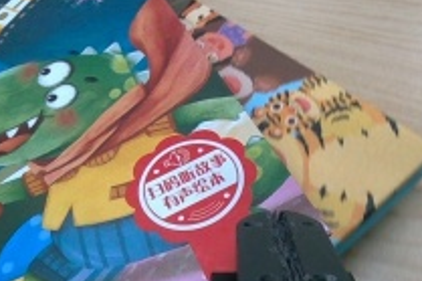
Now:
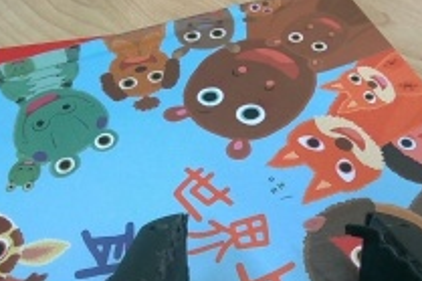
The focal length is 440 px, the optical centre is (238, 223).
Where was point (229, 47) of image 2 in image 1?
out of view
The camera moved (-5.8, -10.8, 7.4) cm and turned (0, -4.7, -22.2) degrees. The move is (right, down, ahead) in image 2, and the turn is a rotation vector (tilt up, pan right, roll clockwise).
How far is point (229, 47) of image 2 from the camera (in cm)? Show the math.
In image 1: out of view, so can't triangulate
Depth ≈ 16.2 cm
